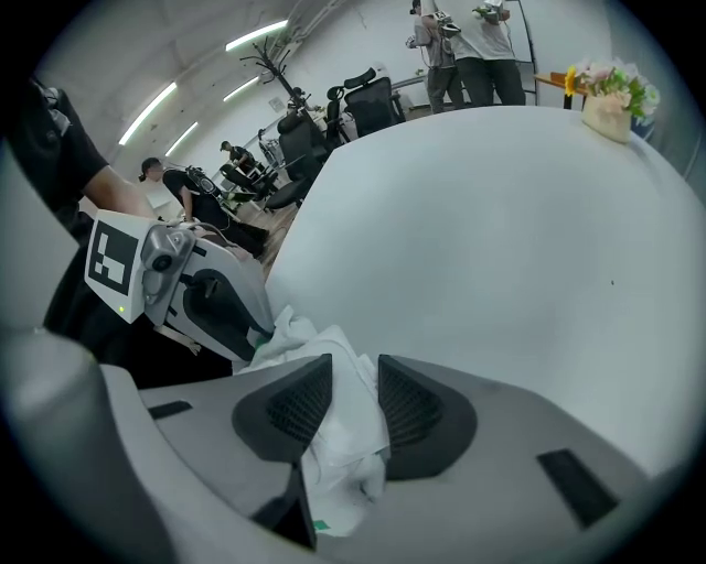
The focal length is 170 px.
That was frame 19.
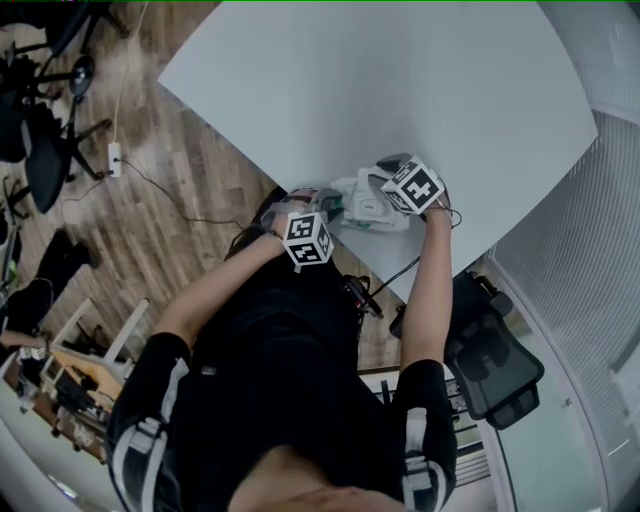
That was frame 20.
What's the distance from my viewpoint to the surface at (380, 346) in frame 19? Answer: 12.8 cm
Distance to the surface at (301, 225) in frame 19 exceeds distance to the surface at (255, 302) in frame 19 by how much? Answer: 13.6 cm
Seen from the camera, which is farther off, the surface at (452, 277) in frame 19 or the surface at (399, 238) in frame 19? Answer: the surface at (399, 238) in frame 19
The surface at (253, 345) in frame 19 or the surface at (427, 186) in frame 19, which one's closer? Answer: the surface at (253, 345) in frame 19
